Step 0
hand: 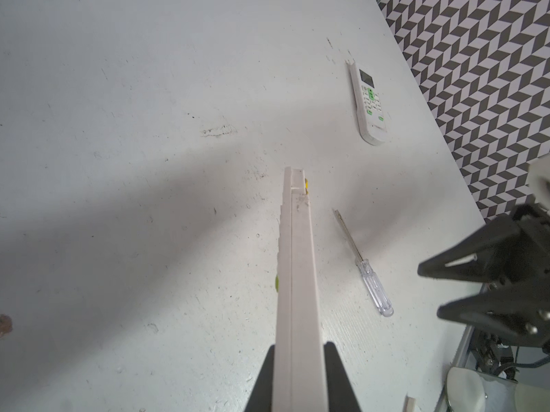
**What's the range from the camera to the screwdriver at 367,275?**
289 mm.

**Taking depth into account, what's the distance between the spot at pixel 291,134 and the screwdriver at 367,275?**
200 mm.

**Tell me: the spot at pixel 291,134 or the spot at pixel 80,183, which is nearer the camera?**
The spot at pixel 80,183.

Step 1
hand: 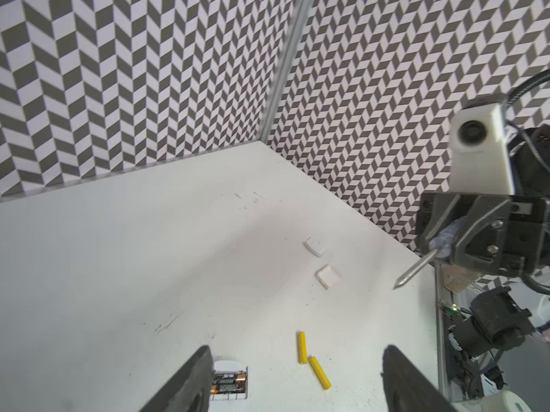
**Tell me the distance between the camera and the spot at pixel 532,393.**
424 mm.

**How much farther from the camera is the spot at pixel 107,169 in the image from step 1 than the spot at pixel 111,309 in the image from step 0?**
322 mm.

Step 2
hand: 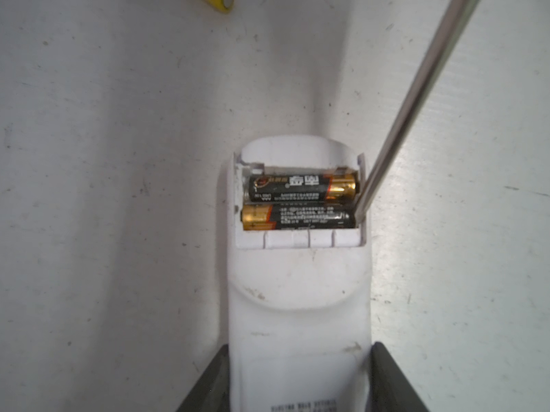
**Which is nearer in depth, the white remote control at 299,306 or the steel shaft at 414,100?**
The steel shaft.

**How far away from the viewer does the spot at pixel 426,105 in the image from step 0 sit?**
609 mm.

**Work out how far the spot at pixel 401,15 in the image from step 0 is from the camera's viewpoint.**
640 mm.

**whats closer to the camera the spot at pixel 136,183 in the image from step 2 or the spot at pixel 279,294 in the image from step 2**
The spot at pixel 279,294 in the image from step 2.

